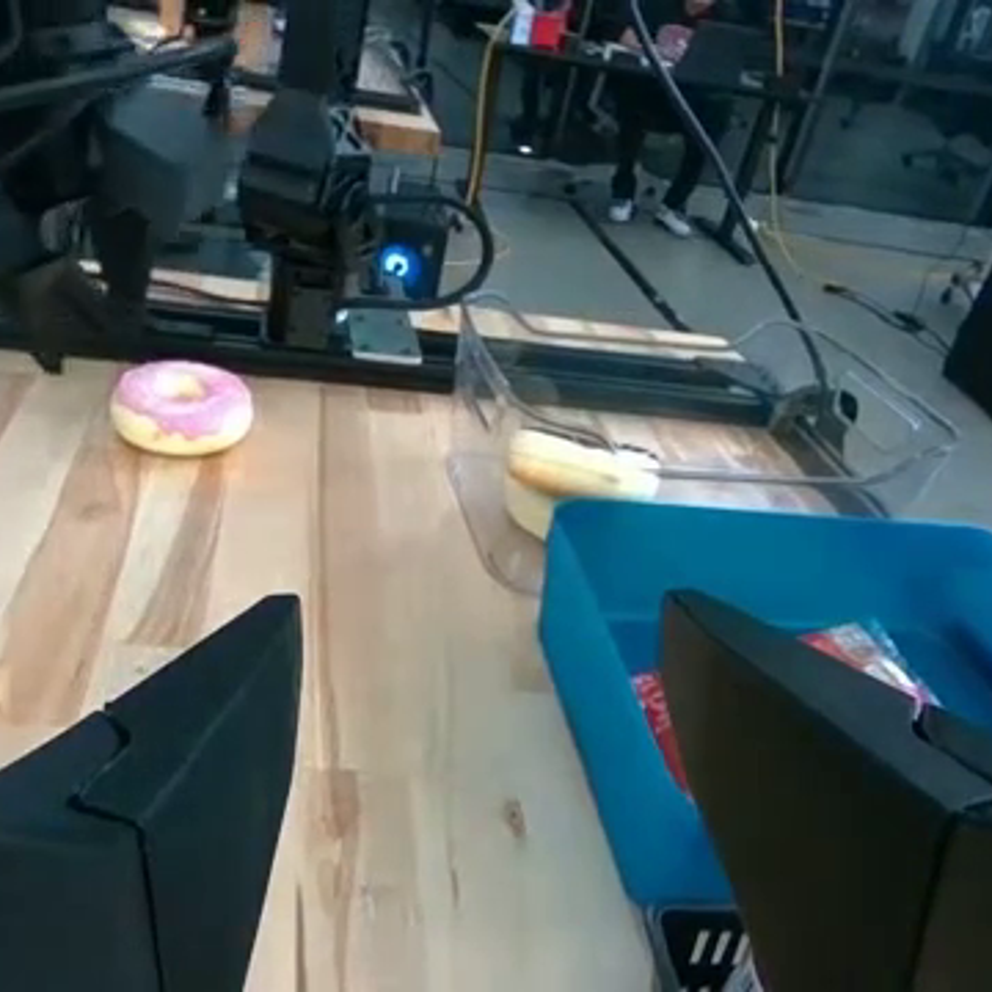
Query: Which half of the photo should I crop off to keep the pink doughnut, right or left?
Result: Right.
Query: To put the pink doughnut dead centre, is aiming the camera a bit more to the left the correct fix?
Result: Yes.
